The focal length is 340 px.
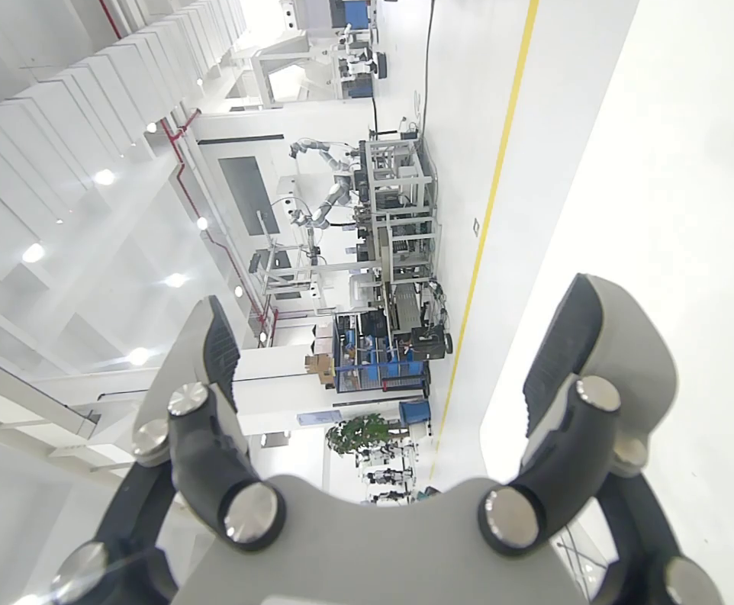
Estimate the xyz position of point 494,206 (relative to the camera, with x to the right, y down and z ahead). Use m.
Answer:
(0.917, -0.694, 2.313)

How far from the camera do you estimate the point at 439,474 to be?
5.642 m

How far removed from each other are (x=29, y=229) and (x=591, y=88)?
15.288 ft

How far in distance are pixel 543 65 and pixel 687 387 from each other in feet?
6.025

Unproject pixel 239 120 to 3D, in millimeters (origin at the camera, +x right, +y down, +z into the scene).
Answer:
(-2119, -3094, 5561)

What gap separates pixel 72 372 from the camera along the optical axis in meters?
4.753

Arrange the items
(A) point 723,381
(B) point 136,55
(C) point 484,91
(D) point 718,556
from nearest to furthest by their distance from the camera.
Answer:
(A) point 723,381, (D) point 718,556, (C) point 484,91, (B) point 136,55

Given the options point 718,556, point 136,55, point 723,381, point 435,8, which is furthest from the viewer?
point 136,55

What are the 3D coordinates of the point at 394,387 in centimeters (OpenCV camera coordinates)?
(50.6, 141.2, 595.9)

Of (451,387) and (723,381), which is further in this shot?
(451,387)

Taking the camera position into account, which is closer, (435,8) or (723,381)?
(723,381)

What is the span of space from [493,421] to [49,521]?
19.935ft

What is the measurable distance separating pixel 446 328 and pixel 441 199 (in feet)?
5.322

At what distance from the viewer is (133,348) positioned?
17.526 feet

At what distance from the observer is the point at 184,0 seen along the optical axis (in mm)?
4995

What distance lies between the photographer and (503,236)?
88.03 inches

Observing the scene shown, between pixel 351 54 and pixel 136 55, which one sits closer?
pixel 136 55

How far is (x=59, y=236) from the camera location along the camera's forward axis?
4184 millimetres

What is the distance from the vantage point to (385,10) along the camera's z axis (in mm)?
5051

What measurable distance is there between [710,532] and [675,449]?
5.2 cm

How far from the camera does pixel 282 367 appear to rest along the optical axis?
6254mm

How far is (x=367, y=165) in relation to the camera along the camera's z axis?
13.716 ft

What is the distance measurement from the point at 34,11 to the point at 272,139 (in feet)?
9.544
